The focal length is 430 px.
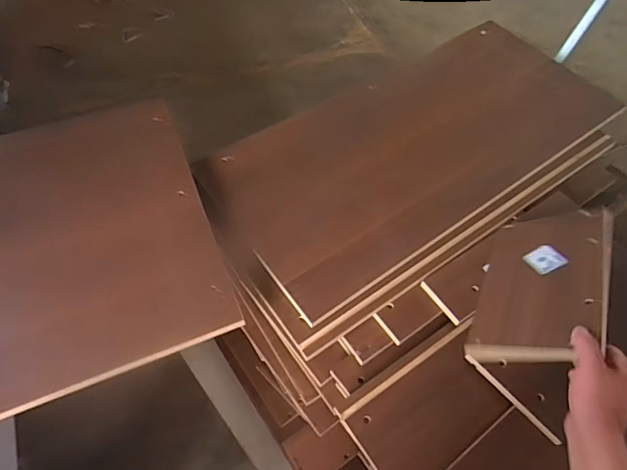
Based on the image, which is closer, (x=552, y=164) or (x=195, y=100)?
(x=552, y=164)

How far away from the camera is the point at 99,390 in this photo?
1344 mm

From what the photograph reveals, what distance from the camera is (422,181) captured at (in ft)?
2.846

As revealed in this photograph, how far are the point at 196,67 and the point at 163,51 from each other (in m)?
0.212

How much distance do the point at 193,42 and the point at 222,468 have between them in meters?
2.228

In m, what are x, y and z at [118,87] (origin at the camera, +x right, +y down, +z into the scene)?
(-1.055, -0.798, 2.413)

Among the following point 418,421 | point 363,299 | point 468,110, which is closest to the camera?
point 418,421

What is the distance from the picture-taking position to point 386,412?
694 millimetres

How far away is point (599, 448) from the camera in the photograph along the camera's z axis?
448 millimetres

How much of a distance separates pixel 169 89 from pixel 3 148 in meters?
1.613

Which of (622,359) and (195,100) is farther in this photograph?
(195,100)

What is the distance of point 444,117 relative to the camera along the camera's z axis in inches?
38.81

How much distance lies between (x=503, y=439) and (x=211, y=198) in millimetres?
705

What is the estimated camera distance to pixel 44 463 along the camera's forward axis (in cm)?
128.2

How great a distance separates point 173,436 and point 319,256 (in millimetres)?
942

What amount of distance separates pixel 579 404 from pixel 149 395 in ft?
4.137

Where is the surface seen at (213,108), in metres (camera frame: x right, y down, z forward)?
(-0.510, -0.647, 2.258)

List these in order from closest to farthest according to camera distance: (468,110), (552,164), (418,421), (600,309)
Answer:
(600,309) → (418,421) → (552,164) → (468,110)

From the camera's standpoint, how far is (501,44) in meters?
1.109

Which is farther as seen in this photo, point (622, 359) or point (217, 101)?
point (217, 101)

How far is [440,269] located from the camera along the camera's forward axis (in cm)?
81.6

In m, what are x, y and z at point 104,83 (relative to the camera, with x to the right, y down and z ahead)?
(-1.127, -0.818, 2.412)

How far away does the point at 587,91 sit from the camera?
0.979 metres
